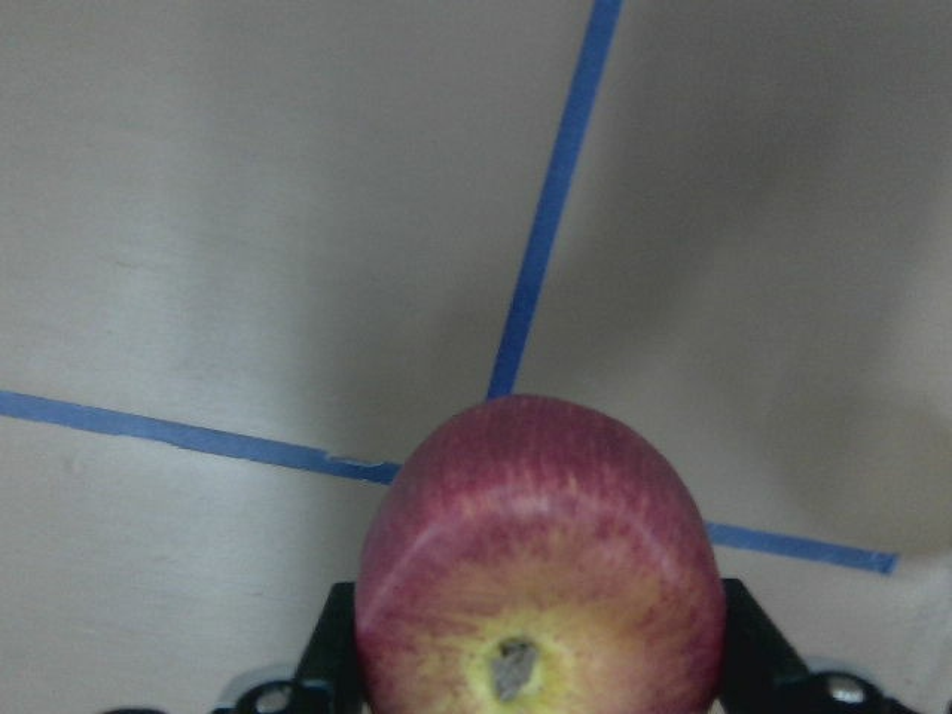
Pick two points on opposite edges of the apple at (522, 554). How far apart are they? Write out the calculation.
True span ~ 6.7 cm
Endpoints: (362, 554), (711, 554)
Apparent span = 711 - 362 = 349 px
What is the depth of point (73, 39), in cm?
23.2
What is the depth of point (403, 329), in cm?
26.9
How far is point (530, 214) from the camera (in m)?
0.261
